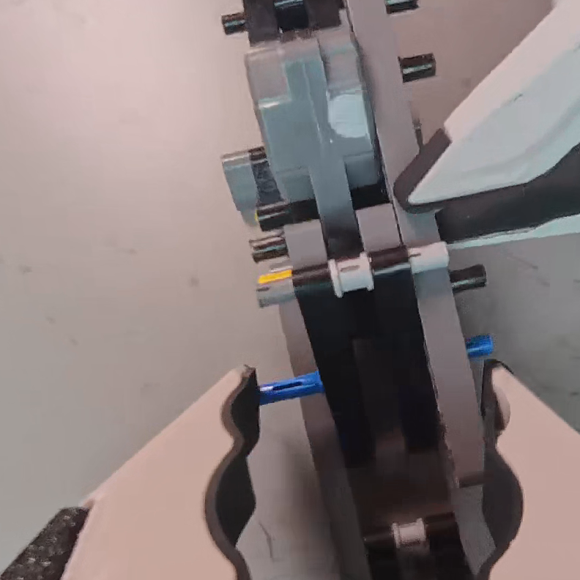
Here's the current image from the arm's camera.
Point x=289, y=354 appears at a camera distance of 17 cm.
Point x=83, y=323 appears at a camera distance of 19 cm.
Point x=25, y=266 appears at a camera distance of 20 cm.
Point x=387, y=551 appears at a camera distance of 13 cm.
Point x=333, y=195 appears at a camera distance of 14 cm.
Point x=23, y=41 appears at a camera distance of 22 cm.
